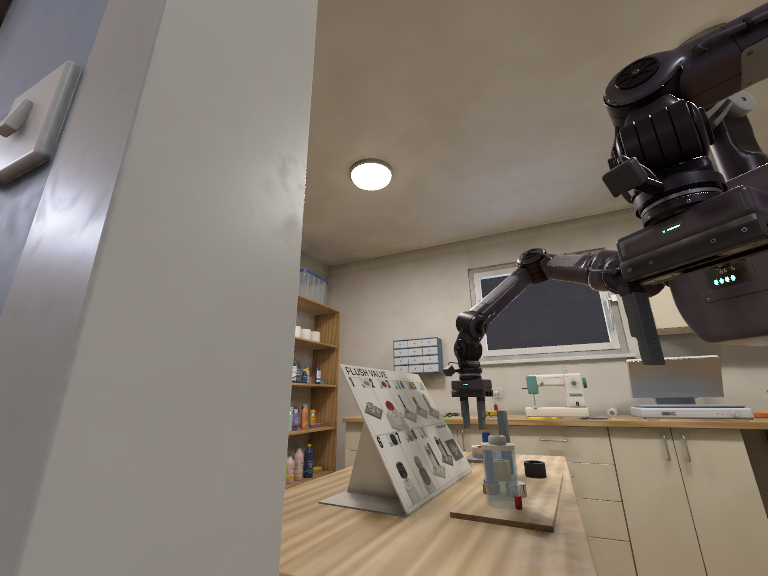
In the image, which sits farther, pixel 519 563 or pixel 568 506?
pixel 568 506

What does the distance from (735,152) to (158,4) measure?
891mm

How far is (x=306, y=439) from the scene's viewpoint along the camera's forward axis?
10.210 feet

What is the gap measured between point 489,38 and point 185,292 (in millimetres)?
1736

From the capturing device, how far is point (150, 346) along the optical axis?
14.8 centimetres

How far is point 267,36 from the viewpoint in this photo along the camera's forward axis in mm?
257

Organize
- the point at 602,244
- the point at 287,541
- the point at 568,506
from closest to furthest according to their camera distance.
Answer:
1. the point at 287,541
2. the point at 568,506
3. the point at 602,244

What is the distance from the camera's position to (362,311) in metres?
3.526

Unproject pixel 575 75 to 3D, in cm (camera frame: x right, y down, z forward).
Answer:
(90.2, -100.1, 160.7)

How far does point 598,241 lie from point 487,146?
141.6 centimetres

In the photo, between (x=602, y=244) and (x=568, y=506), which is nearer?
(x=568, y=506)

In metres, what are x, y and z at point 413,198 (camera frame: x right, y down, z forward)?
(0.223, -0.677, 2.578)

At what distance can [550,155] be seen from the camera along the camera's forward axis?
2.138m

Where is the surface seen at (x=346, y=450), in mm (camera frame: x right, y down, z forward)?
(-283, 1227, 2575)

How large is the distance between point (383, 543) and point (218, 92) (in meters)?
0.558

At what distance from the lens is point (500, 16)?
53.29 inches

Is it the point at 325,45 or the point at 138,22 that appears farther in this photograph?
the point at 325,45

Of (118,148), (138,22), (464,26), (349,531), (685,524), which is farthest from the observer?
(685,524)

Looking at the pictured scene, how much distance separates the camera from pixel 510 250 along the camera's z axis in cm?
305.7

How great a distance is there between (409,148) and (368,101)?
417 millimetres

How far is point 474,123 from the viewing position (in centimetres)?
188.0

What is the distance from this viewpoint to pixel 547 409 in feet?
7.532

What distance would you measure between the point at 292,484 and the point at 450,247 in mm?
2403
